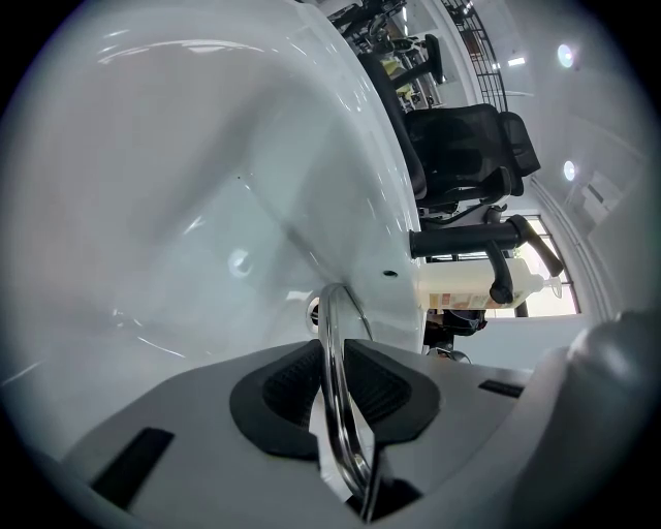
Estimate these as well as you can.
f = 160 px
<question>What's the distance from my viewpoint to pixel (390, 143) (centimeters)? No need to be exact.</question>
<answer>15 centimeters or so.</answer>
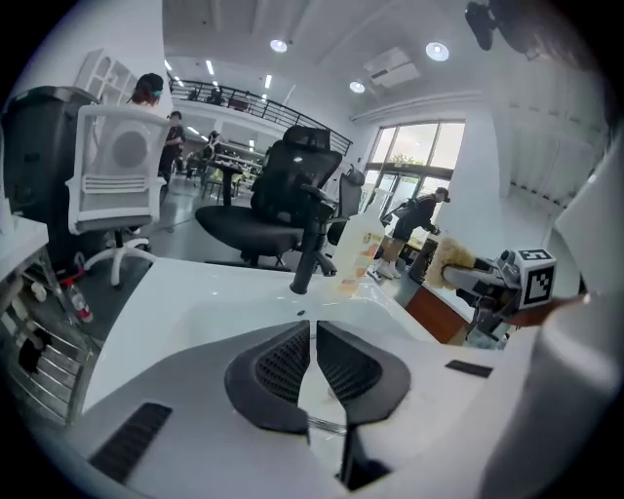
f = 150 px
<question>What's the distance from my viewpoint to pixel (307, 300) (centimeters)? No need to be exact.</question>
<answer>36 centimeters or so.</answer>
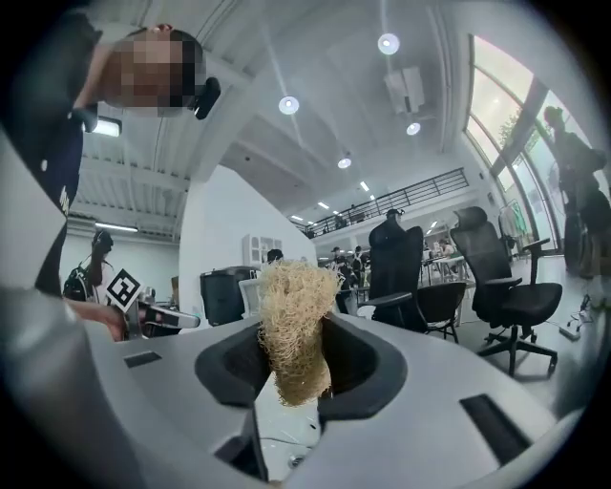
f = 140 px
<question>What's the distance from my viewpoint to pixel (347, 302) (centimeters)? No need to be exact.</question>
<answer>104 centimeters or so.</answer>
